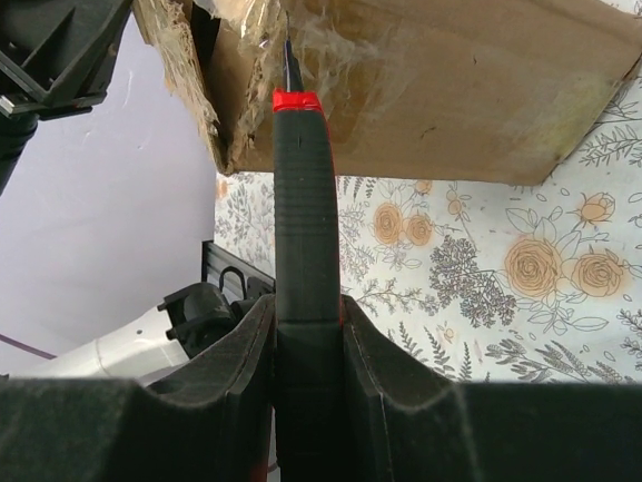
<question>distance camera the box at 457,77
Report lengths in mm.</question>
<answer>192</answer>
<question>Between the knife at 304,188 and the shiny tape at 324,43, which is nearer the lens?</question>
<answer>knife</answer>
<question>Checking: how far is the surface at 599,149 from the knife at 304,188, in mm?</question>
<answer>225</answer>
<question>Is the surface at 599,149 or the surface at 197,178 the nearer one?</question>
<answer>surface at 599,149</answer>
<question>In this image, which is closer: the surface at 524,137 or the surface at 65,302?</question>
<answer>surface at 524,137</answer>
